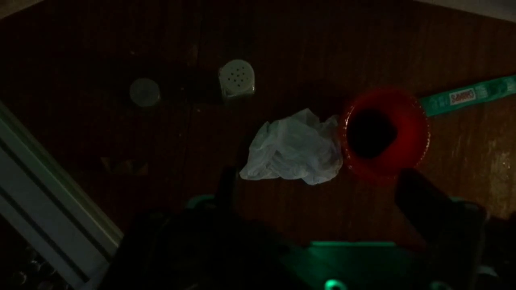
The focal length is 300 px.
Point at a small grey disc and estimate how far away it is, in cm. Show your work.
Pixel: (144, 92)
Opposite edges: (129, 94), (159, 90)
Size in the image = sqrt((159 - 129)**2 + (94 - 90)**2) = 30 px
Actual size ~ 4.3 cm
Depth = focal length * actual size / size in the image = 300 * 4.3 / 30 = 43.0 cm
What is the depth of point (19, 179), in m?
0.391
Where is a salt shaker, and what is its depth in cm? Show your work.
Pixel: (238, 77)
Opposite edges: (232, 60), (240, 97)
Size in the image = sqrt((240 - 232)**2 + (97 - 60)**2) = 38 px
Actual size ~ 4.5 cm
Depth = focal length * actual size / size in the image = 300 * 4.5 / 38 = 35.5 cm
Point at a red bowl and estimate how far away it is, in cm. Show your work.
Pixel: (411, 134)
Opposite edges: (375, 88), (394, 179)
Size in the image = sqrt((394 - 375)**2 + (179 - 88)**2) = 93 px
Actual size ~ 14.2 cm
Depth = focal length * actual size / size in the image = 300 * 14.2 / 93 = 45.8 cm
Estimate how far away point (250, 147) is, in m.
0.464
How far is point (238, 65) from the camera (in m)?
0.360
